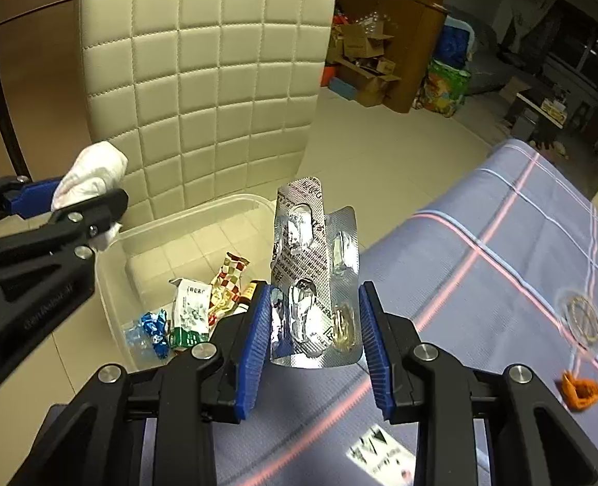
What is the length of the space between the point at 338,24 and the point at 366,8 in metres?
0.264

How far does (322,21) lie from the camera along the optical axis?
16.34 inches

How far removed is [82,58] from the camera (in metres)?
0.256

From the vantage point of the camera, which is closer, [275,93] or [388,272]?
[388,272]

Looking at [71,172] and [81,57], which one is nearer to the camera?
[71,172]

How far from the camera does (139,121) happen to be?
0.365 metres

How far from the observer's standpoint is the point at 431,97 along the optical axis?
2233 millimetres

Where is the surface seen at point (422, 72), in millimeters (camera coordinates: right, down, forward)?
(879, -1217, 1930)

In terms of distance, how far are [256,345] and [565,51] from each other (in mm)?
6437

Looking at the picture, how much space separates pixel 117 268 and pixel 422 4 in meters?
2.232

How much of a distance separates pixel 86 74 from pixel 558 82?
6.390 metres

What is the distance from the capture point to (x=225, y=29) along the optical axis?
0.354 meters

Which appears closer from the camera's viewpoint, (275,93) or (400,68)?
(275,93)

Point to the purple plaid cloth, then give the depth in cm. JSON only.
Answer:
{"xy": [497, 258], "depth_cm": 26.5}

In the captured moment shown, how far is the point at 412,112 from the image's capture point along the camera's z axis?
86.81 inches

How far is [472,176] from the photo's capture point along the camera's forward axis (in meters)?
0.364

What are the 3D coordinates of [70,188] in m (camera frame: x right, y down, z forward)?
(-0.118, -0.025, 0.132)

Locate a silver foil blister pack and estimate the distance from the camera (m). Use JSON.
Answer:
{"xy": [316, 278], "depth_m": 0.113}

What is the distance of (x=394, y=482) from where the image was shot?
137mm
